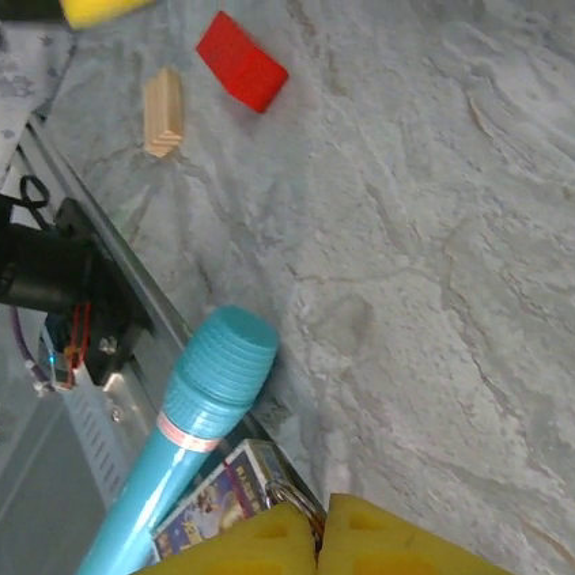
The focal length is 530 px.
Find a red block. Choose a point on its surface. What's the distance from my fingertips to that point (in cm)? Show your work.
Where the fingertips would meet: pixel (316, 527), depth ≈ 9.3 cm
Red block: pixel (241, 63), depth ≈ 30.2 cm
Forward = object depth − fingertip depth = 30.2 − 9.3 = 20.9 cm
Right of the fingertips ≈ -4.1 cm
Down from the fingertips ≈ -18.6 cm
Total distance = √(forward² + right² + down²) = √(20.9² + (-4.1)² + (-18.6)²) = 28.3 cm
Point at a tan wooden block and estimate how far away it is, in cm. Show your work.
Position in the image: (161, 112)
Opposite edges: (163, 67), (163, 157)
Size in pixels = 157 − 67 = 90 px
Actual size ≈ 6.7 cm
Distance from the camera = focal length × actual size / size in pixels = 530 × 6.7 / 90 = 39.5 cm
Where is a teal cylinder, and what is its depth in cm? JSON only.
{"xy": [181, 471], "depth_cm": 27.6}
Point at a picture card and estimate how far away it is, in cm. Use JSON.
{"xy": [220, 500], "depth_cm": 26.4}
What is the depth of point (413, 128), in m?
0.250
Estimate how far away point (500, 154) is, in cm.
21.8
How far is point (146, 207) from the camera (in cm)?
40.3
